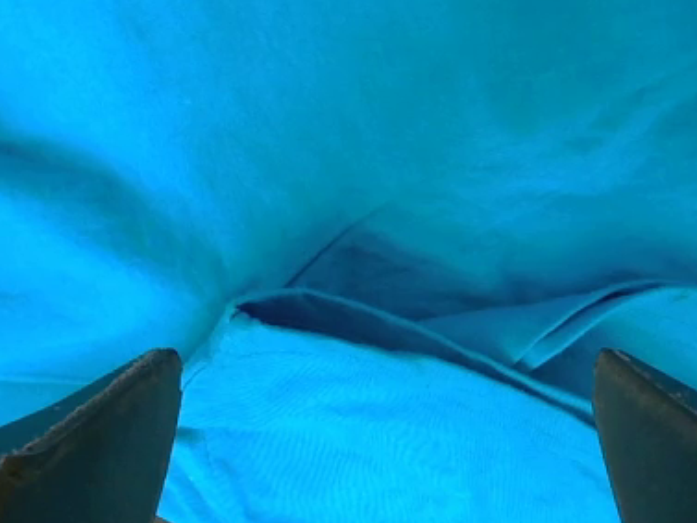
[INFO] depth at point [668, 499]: 108 millimeters
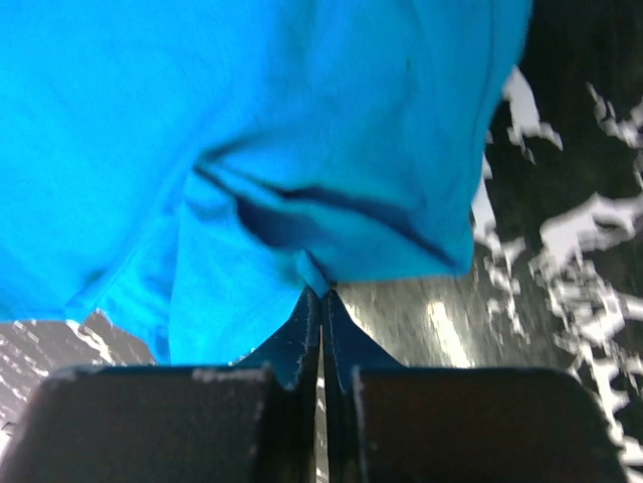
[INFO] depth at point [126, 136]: 146 millimeters
